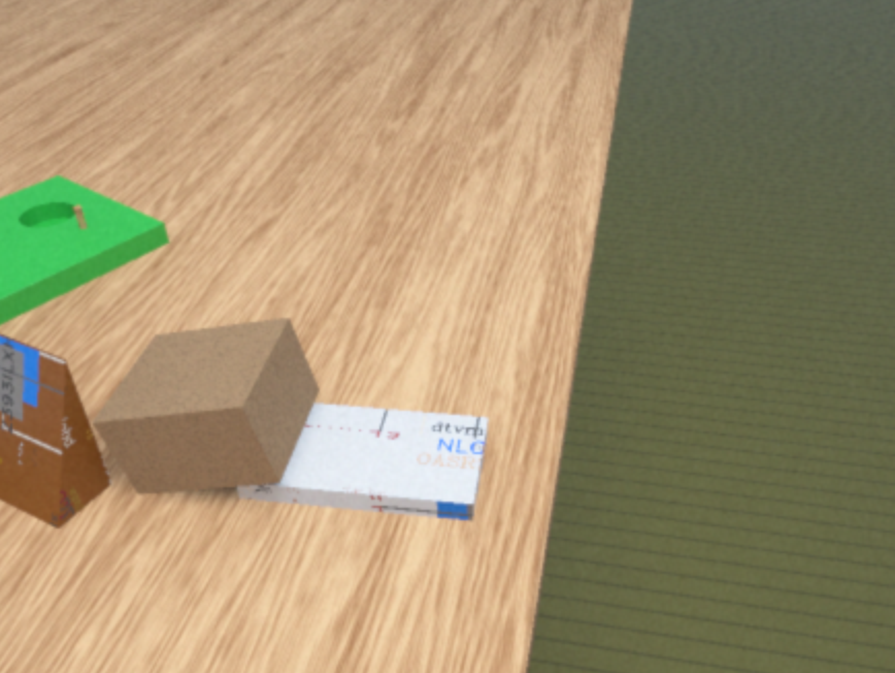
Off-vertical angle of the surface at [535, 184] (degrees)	90
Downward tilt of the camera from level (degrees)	35
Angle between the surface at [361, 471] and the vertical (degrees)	90
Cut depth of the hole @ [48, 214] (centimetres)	1.2
